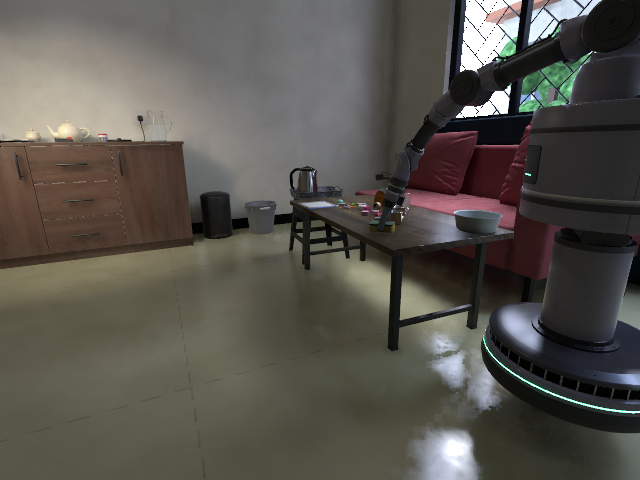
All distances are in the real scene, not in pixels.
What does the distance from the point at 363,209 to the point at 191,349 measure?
3.300 ft

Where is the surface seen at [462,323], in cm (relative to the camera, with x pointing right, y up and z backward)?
(62.8, -36.8, -150.7)

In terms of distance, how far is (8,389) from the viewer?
1.132 meters

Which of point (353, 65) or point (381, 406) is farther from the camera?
point (353, 65)

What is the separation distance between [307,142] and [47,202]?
212.0 centimetres

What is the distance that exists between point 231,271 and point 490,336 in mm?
1571

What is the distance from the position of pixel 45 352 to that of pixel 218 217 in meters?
1.670

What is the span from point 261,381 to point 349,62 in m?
3.140

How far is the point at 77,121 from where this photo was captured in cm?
254.9

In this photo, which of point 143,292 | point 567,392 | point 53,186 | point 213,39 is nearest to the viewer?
point 567,392

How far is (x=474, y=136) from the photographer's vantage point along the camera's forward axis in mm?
2434

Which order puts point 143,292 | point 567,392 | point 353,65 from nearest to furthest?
point 567,392
point 143,292
point 353,65

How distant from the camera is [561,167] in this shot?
29.37 inches

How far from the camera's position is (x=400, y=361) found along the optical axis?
49.24 inches

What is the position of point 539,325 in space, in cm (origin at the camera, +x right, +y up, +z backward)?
(60.7, -23.6, -94.6)

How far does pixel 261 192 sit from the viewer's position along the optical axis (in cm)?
327.3

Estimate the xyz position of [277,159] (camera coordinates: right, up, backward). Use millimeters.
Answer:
(-405, 767, -3262)

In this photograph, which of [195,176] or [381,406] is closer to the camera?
[381,406]

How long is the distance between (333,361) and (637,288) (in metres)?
1.766

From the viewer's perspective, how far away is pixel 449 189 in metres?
2.488

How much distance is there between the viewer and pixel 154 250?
261.6 cm

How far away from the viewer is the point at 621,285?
2.661ft

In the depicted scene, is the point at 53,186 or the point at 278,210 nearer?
the point at 53,186
